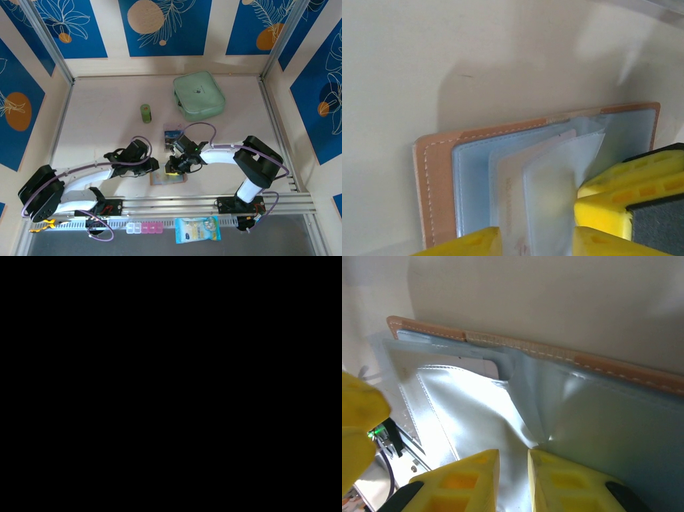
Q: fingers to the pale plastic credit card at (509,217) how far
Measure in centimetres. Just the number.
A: 2.7
